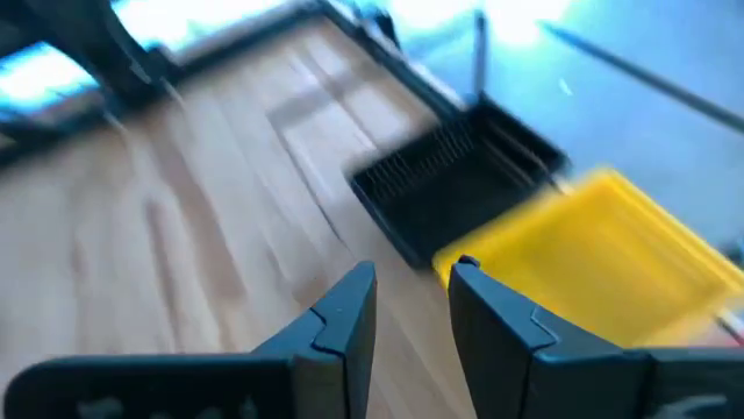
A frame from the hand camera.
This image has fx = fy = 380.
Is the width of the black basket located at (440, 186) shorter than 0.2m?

Yes

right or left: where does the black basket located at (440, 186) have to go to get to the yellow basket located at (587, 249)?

Right

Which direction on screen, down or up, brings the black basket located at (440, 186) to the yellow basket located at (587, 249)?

Down

